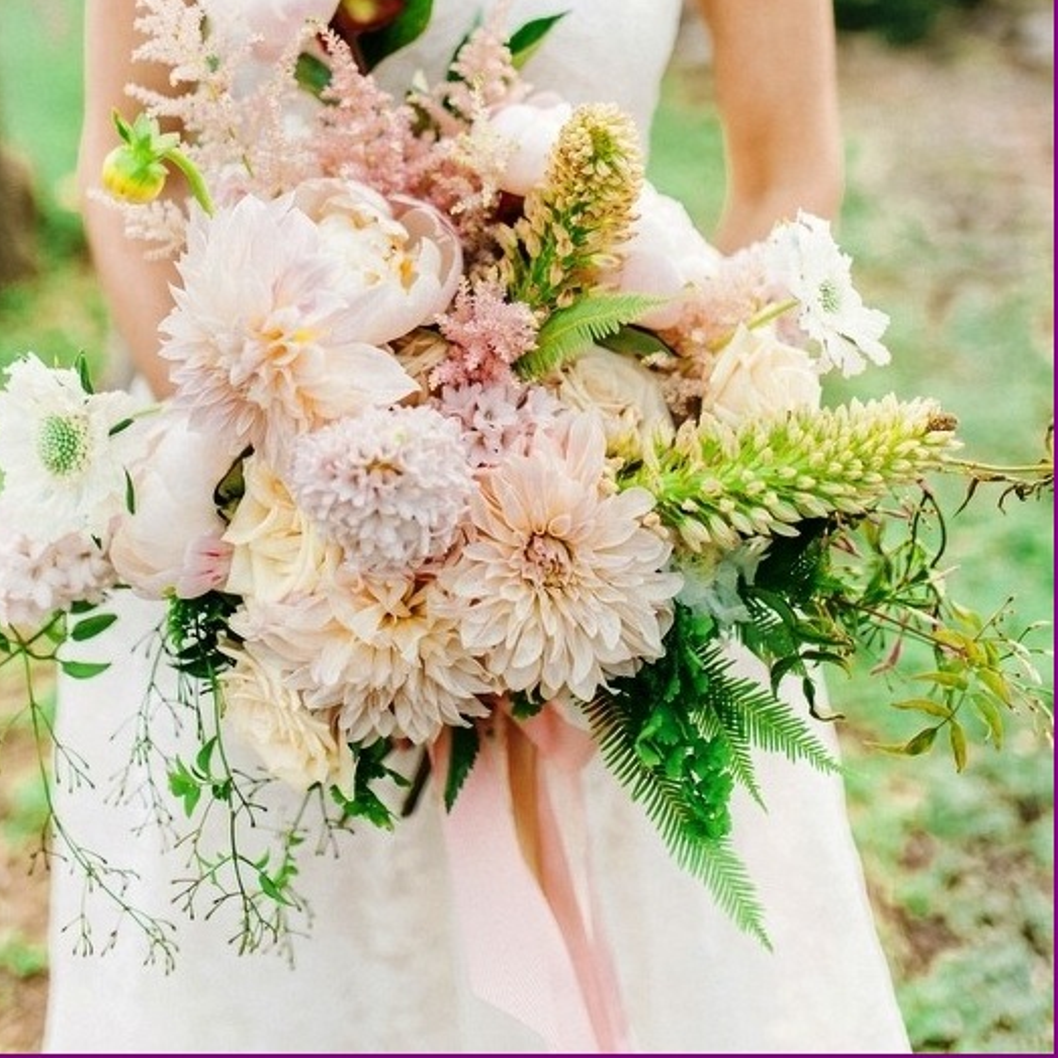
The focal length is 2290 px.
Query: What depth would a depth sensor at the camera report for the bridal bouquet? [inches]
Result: 43.3 inches
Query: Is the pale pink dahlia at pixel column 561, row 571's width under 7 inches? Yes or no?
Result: yes
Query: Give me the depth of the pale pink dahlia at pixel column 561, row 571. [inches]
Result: 43.1 inches
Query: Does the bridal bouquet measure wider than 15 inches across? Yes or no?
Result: yes
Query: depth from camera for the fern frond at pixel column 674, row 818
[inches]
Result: 45.4 inches
